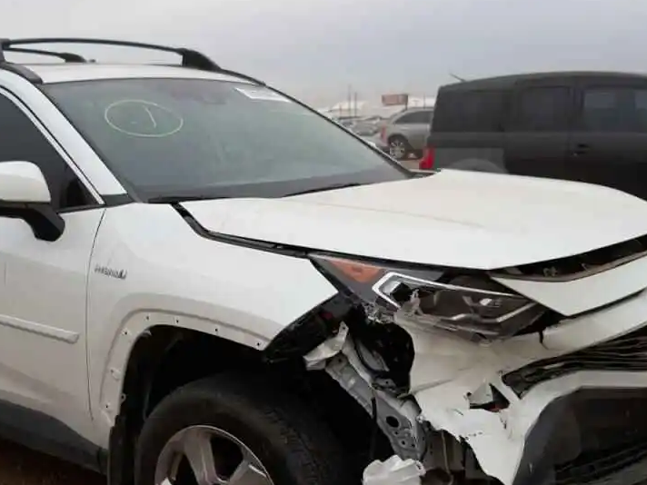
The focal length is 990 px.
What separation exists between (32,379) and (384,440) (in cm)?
143

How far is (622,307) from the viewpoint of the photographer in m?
2.92

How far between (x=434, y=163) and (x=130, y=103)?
749 centimetres

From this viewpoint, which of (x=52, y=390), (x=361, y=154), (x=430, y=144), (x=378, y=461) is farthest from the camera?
(x=430, y=144)

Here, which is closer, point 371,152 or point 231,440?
point 231,440

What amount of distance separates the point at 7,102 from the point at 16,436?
1282mm

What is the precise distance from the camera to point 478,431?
2612 mm

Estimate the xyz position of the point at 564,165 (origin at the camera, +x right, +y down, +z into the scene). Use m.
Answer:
(2.42, -0.77, 10.26)

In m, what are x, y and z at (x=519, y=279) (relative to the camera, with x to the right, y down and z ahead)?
(0.53, 0.10, 2.72)

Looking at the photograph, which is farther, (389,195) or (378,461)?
(389,195)

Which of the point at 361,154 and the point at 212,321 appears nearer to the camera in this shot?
the point at 212,321

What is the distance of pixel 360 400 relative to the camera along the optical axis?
2.71 m

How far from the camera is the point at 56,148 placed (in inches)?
138

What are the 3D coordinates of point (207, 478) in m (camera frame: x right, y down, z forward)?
(-0.36, 0.73, 3.00)

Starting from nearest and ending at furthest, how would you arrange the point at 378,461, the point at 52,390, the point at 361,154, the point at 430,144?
1. the point at 378,461
2. the point at 52,390
3. the point at 361,154
4. the point at 430,144

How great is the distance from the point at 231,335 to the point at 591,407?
1.04 m

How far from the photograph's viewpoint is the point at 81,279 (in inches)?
127

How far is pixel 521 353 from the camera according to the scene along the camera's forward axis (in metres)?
2.73

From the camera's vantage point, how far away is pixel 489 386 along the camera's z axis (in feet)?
8.82

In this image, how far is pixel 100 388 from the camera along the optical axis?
128 inches

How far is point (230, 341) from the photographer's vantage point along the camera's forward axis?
9.84 feet

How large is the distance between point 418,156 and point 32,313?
24242mm

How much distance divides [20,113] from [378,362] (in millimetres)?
1814
